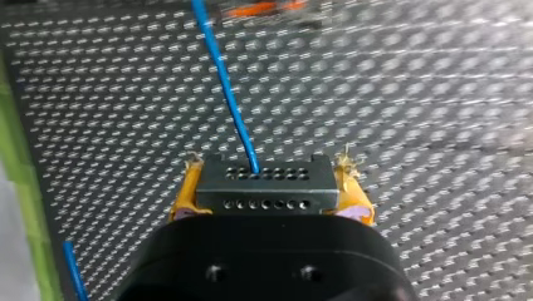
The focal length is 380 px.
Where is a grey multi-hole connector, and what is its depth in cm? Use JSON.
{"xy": [293, 188], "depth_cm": 11.9}
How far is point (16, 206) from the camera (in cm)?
52.2
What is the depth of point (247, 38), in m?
0.348
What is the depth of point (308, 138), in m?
0.359
